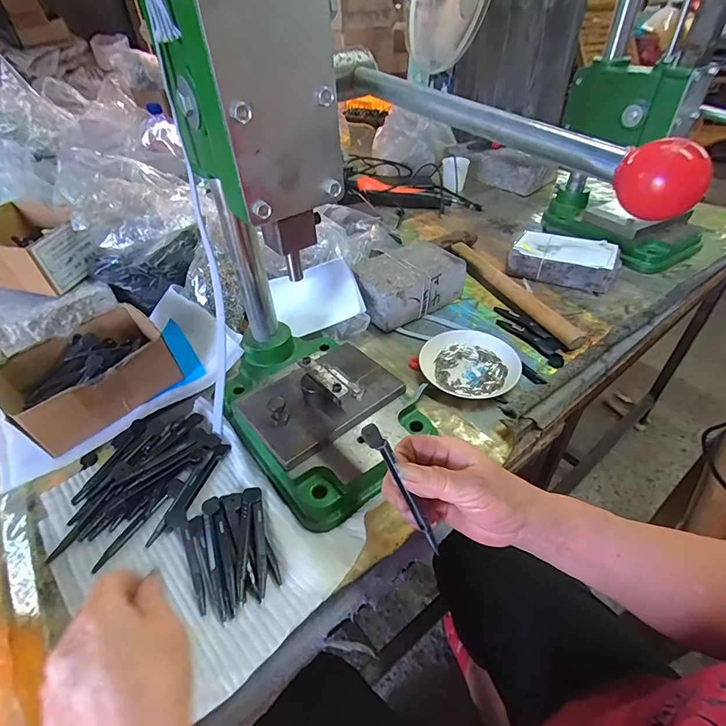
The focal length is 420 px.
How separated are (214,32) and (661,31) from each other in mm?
2065

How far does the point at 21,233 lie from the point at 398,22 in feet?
5.007

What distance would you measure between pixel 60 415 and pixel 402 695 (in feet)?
2.253

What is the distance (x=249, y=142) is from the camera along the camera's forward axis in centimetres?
25.0

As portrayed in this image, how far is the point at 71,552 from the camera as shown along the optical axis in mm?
368

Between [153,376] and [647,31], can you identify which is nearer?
[153,376]

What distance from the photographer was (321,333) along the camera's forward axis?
557 millimetres

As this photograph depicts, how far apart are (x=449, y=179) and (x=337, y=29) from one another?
2.999ft

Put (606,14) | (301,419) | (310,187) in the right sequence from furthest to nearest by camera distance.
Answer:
(606,14) → (301,419) → (310,187)

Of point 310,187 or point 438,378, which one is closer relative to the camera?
point 310,187

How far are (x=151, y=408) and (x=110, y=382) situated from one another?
51 mm

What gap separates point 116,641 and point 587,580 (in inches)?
12.16

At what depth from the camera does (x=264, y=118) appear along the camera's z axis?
24.7 centimetres

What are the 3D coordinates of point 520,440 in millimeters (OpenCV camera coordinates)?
(171, 83, 454)

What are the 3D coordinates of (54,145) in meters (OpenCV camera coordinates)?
(-0.720, -0.508, 0.978)

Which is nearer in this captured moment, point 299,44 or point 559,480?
point 299,44

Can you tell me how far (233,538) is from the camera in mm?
363

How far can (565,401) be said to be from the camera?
1.596 feet

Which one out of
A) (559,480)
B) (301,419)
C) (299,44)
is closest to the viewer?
(299,44)

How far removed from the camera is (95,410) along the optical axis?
449mm

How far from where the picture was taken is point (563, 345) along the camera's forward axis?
0.533 meters

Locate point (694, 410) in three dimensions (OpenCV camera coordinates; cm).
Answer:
(82.6, 12.0, 104.6)

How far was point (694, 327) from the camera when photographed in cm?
86.7
